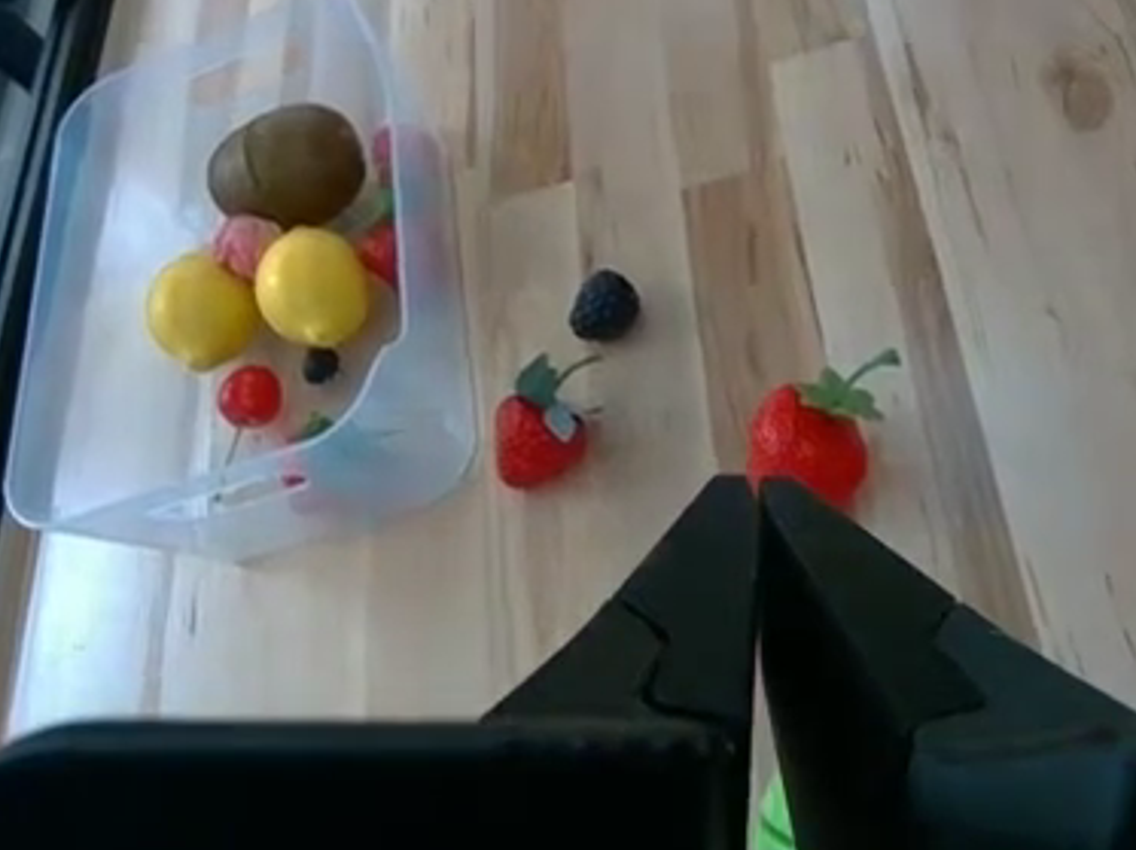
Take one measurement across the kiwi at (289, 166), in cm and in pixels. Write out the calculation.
Physical size ≈ 6.4 cm
Edge pixels: (208, 166), (366, 166)
Size in pixels = 366 - 208 = 158 px
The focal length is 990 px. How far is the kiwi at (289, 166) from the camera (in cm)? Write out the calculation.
Distance = focal length × physical size / size in pixels = 990 × 6.4 / 158 = 40.1 cm
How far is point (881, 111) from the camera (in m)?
0.377
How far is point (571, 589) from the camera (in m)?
0.330
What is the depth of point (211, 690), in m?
0.353
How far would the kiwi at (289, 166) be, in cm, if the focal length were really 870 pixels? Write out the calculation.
Distance = focal length × physical size / size in pixels = 870 × 6.4 / 158 = 35.2 cm
